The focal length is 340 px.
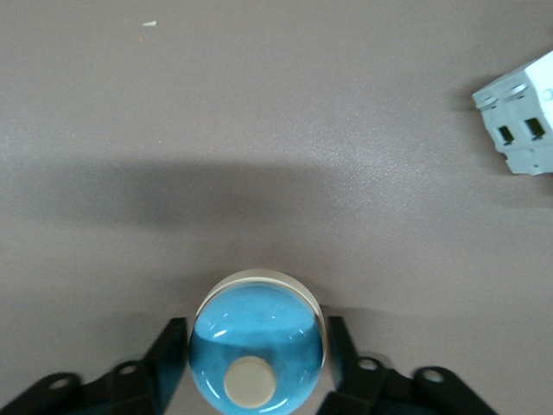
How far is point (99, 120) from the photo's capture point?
156 mm

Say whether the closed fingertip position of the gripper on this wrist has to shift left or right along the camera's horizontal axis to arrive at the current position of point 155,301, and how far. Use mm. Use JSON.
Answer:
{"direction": "left", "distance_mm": 49}

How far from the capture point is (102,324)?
0.541 ft

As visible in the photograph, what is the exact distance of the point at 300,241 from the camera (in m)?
0.159

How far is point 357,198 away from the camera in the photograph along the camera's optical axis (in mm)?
156

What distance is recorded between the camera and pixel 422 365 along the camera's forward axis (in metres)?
0.162

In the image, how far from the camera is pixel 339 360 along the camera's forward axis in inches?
4.94

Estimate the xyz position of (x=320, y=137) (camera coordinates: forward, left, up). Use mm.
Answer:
(154, -20, 33)

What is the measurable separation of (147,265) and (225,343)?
0.195 feet

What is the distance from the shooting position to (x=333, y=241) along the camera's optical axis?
0.519 feet

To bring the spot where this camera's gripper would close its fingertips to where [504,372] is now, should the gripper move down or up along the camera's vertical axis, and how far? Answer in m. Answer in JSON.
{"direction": "down", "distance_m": 0.020}

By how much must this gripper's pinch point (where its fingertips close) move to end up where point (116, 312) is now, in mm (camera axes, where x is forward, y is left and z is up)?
(0, 69, 9)

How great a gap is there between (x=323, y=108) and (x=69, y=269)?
14.5 centimetres

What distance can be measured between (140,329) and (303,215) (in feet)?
0.323

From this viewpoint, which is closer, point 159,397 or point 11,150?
point 159,397

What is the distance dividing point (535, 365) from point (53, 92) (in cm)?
26.5

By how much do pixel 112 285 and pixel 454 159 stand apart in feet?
0.569

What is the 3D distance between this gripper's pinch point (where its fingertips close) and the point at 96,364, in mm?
83

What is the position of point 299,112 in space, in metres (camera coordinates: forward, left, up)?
(0.154, -0.010, 0.044)

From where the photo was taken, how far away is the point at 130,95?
0.509 feet

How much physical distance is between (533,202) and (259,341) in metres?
0.139

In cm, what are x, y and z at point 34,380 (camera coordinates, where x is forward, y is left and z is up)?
(16.8, 12.4, -8.7)

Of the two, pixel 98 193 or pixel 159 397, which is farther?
pixel 98 193

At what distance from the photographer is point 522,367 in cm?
16.1
